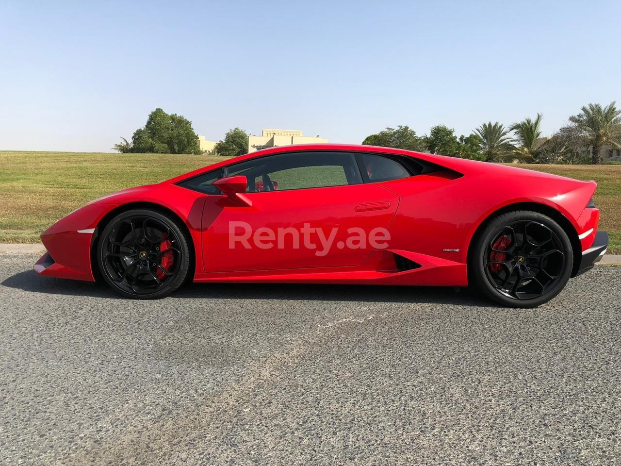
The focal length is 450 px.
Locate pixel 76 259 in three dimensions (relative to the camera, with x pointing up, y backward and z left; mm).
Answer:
(-204, -3471, 1798)

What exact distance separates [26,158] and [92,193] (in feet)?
55.5

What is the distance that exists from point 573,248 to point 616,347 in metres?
0.95

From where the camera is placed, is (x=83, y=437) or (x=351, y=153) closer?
(x=83, y=437)

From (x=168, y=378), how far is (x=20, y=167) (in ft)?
68.9

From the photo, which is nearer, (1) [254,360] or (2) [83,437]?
(2) [83,437]

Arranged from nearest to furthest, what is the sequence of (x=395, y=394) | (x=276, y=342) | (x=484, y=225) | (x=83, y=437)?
(x=83, y=437) → (x=395, y=394) → (x=276, y=342) → (x=484, y=225)

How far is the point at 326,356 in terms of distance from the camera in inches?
96.1

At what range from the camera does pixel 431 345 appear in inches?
102

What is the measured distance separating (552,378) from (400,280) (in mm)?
1281

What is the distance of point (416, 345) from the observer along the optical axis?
8.48 feet

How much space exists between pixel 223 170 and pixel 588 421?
278 centimetres

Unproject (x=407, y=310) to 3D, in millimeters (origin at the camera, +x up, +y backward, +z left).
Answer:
(-552, -3197, -686)

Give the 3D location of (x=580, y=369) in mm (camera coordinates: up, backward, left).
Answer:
(-694, -2301, -1375)

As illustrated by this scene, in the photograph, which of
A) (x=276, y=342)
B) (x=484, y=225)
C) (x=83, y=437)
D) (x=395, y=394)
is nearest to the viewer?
(x=83, y=437)

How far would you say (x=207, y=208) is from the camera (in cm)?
337

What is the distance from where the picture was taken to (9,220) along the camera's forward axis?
7020 mm

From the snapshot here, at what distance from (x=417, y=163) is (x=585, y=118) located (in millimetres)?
30970

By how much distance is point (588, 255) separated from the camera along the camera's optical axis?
10.9ft

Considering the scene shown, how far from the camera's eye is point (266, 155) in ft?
11.6

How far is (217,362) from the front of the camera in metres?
2.35

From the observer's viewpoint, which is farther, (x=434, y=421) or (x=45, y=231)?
(x=45, y=231)

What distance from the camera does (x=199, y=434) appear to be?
1728 millimetres
